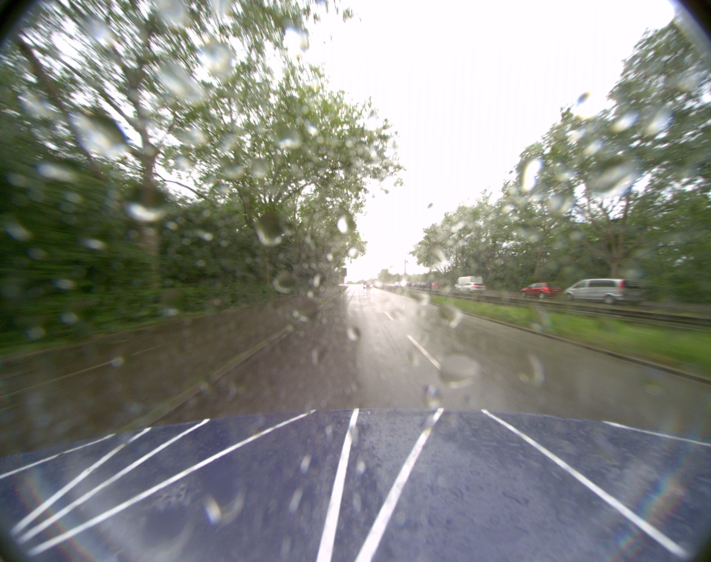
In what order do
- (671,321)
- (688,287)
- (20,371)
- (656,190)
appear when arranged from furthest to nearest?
(656,190), (688,287), (671,321), (20,371)

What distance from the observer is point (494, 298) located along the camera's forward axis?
68.6 feet

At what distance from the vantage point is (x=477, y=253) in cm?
4801

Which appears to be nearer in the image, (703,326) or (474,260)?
(703,326)

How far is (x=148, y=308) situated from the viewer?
804 centimetres

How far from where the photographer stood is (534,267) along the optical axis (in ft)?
117

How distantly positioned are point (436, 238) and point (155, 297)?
54.5 meters

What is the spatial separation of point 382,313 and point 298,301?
29.2ft

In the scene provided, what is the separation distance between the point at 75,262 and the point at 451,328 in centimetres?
1022

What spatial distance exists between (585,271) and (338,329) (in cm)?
3183

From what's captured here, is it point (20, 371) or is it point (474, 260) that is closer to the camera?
point (20, 371)

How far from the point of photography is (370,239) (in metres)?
60.7

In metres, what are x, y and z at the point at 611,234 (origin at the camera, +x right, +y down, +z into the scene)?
(26.42, -5.10, 25.87)

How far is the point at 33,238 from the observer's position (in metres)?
4.87

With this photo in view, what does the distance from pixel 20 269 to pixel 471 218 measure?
149 ft

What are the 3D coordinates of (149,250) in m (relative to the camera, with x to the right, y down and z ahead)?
(-6.87, -1.10, 8.29)

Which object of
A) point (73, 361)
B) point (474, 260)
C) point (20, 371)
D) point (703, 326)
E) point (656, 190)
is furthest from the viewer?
point (474, 260)

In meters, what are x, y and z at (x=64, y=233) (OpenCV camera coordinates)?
(-6.90, -1.19, 5.89)

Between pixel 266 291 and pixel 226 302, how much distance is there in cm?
539

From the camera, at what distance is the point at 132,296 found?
290 inches

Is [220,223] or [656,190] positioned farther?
[656,190]

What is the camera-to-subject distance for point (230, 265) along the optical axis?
1199 centimetres

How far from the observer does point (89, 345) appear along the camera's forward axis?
6.08 meters
